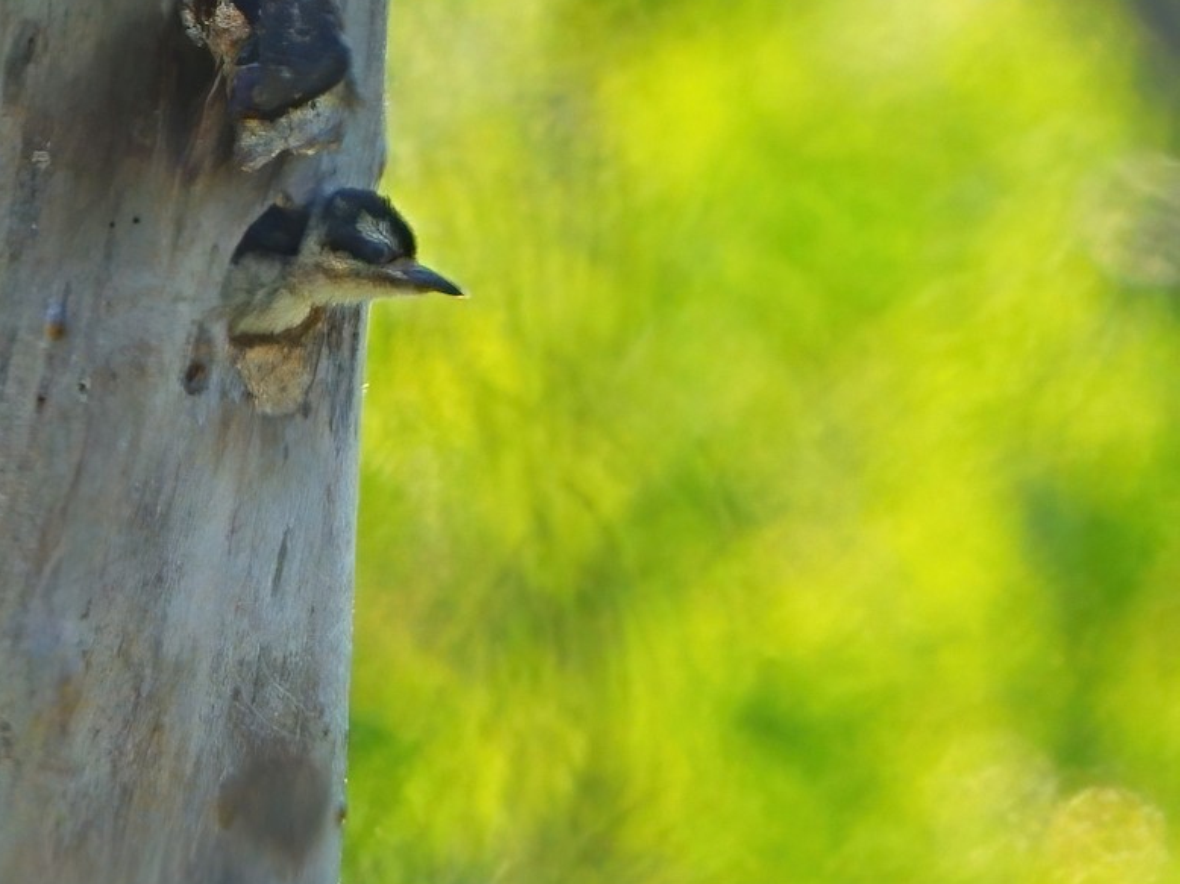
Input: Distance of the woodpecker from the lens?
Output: Around 0.705 m
